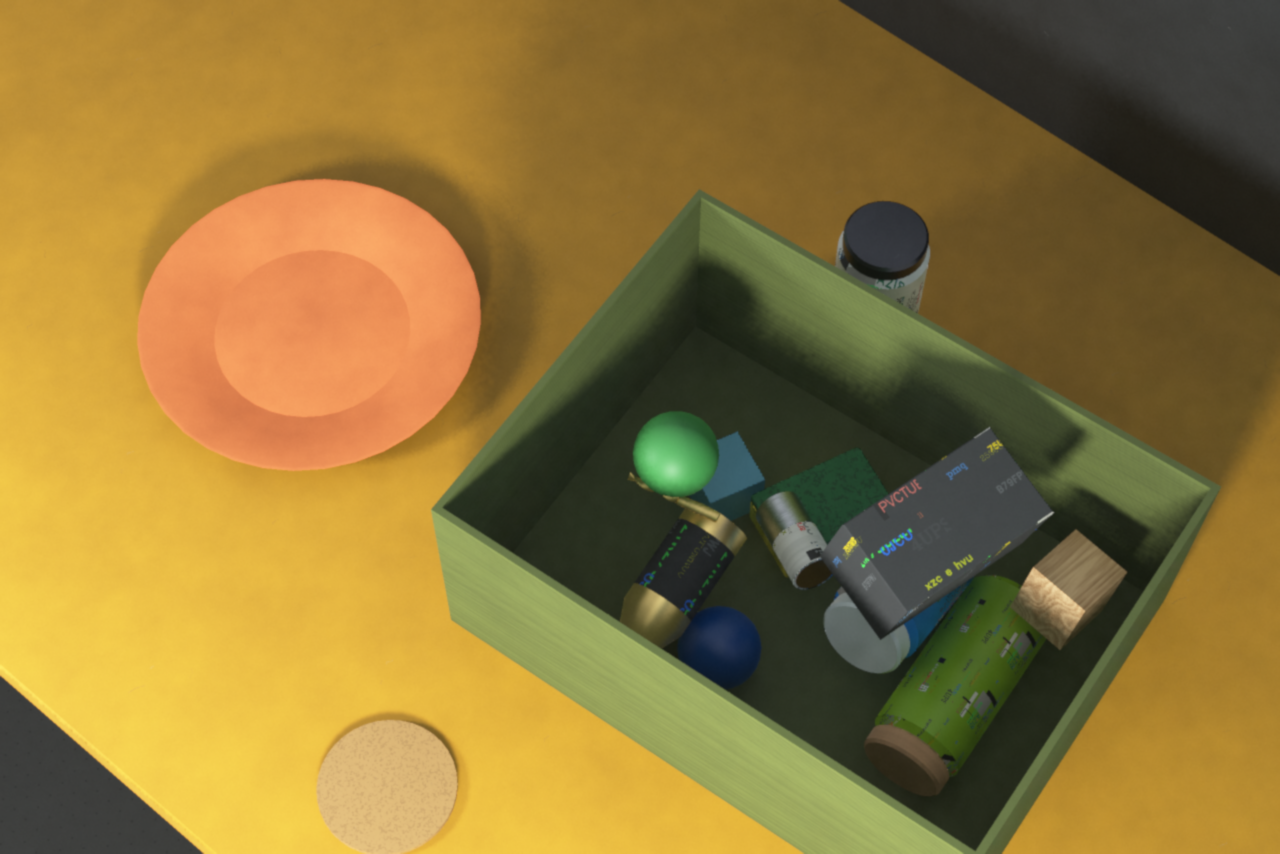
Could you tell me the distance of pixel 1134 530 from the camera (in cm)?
148.5

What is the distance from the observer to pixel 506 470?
1.451m

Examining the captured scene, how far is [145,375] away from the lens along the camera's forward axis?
1.603 metres

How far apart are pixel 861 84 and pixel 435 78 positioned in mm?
341

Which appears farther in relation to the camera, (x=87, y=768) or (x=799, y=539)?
(x=87, y=768)

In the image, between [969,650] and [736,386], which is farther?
[736,386]

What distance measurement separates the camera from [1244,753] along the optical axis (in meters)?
1.484

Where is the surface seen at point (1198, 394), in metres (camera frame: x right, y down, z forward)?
(0.412, -0.024, 1.620)

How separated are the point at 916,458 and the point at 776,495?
14.0 cm

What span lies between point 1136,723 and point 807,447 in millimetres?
303

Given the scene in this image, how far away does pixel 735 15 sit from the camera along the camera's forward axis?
5.885ft

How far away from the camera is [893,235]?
4.978 feet

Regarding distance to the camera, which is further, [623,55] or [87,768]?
[87,768]

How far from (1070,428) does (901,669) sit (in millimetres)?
208

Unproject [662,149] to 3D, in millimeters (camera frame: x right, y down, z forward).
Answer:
(18, -218, 1728)

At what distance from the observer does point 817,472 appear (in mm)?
1549

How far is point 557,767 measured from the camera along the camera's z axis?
4.852 feet
